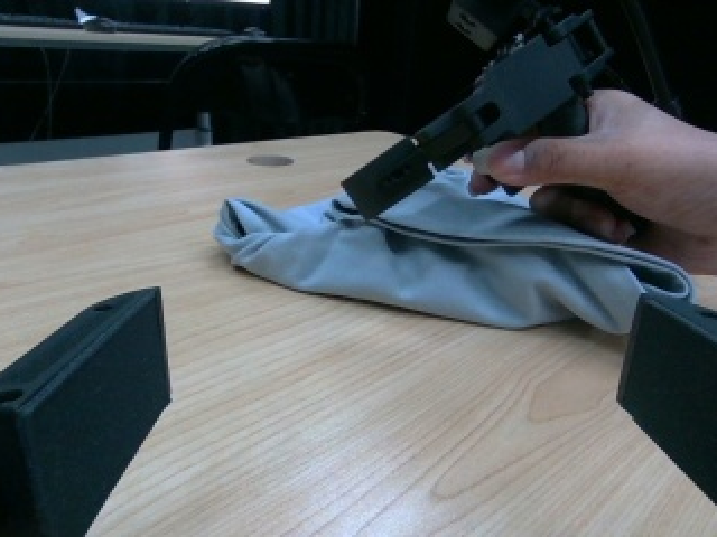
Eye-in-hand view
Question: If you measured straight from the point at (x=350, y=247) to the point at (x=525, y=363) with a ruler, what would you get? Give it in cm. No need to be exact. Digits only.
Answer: 11

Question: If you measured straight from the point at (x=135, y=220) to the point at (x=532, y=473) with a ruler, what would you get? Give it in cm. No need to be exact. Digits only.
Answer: 30

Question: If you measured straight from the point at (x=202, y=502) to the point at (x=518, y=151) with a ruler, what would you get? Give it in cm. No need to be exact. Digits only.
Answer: 20

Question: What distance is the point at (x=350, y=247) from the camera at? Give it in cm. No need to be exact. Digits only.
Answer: 26

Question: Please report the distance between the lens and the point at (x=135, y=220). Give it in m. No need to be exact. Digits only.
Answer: 0.34

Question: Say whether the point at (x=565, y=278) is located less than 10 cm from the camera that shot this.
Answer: No.

